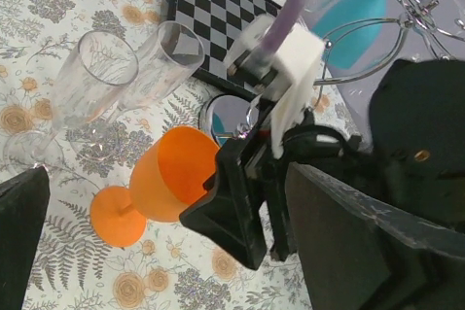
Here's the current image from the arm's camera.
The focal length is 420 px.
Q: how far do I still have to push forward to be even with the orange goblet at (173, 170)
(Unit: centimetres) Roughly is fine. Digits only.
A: 13
